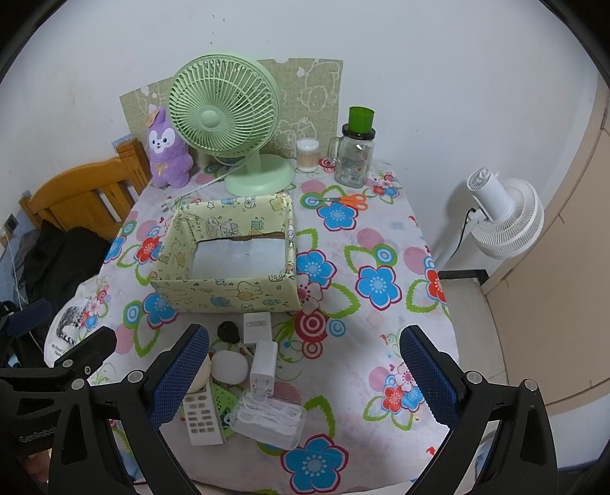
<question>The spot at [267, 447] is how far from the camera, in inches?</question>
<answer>~9.1 inches</answer>
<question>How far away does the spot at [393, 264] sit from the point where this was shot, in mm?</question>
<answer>~402 millimetres</answer>
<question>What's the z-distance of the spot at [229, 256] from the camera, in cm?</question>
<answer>~40.3 centimetres</answer>
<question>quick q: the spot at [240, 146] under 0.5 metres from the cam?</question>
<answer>yes</answer>
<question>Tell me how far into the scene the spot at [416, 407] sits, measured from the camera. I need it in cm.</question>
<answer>~25.7 centimetres</answer>
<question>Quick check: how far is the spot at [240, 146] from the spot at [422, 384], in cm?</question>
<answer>~42.8 centimetres</answer>
